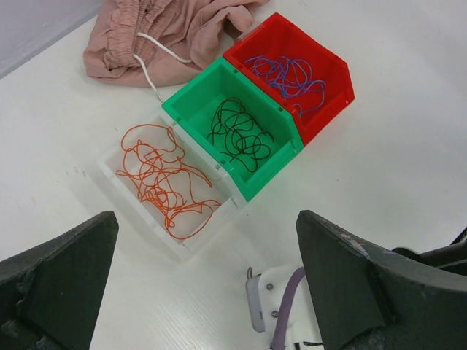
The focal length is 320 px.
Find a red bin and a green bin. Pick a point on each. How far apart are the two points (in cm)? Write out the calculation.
Red bin: at (326, 65), depth ≈ 47.7 cm
Green bin: at (275, 164), depth ≈ 45.6 cm
Gap across the image ≈ 17.2 cm
Depth gap = 47.7 − 45.6 = 2.1 cm
Total distance = √(gap across the image² + depth gap²) = √(17.2² + 2.1²) = 17.3 cm
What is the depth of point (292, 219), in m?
0.47
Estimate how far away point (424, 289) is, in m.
0.06
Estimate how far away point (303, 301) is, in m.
0.24
